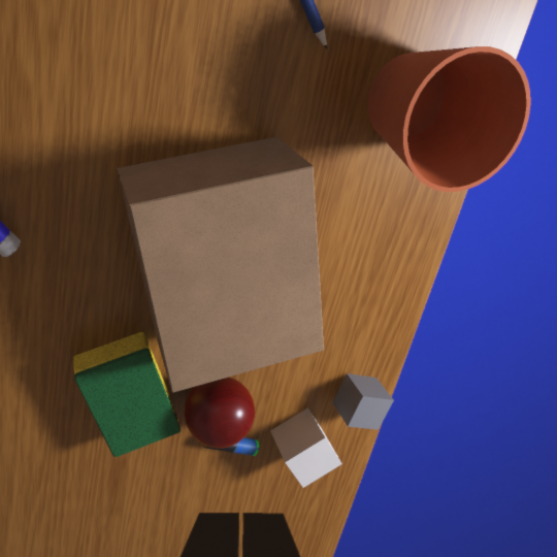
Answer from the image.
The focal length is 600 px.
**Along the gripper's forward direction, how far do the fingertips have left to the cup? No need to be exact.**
359 mm

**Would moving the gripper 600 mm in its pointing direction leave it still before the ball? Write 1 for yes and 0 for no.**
0

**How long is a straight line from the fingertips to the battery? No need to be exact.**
435 mm

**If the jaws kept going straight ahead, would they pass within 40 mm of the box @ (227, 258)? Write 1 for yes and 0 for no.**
1

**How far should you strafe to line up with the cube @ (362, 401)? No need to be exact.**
right: 100 mm

